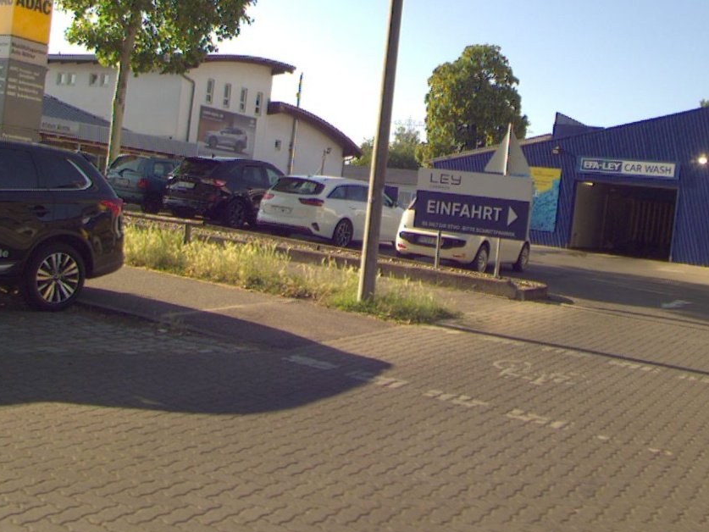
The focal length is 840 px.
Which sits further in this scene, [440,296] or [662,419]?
[440,296]

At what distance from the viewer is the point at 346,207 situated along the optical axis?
1767 centimetres

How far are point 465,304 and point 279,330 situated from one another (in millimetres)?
4266

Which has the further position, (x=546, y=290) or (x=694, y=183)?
(x=694, y=183)

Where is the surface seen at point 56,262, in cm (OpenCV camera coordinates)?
(-303, -4, 857)

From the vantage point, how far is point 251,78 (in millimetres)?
51759

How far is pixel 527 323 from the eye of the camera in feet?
35.4

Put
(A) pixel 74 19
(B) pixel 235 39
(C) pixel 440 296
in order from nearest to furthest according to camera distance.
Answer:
(C) pixel 440 296, (A) pixel 74 19, (B) pixel 235 39

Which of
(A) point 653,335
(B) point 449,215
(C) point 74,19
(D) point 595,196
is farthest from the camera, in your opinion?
(D) point 595,196

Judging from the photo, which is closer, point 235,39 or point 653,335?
point 653,335

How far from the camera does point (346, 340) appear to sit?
27.6 feet

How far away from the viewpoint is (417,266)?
49.9 feet

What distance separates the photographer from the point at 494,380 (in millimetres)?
7284

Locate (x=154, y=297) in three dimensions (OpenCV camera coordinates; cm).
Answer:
(-232, 35, 981)

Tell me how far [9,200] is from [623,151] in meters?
24.5

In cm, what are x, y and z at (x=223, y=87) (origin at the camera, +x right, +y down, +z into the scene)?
(-783, -1032, 4982)

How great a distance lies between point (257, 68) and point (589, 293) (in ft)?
133

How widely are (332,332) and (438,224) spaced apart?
5.78 m

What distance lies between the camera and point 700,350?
32.5 feet

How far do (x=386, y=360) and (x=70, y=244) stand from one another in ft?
12.1

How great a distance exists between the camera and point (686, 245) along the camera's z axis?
2765cm

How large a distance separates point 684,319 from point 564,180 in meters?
17.7

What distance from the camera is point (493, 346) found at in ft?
28.8
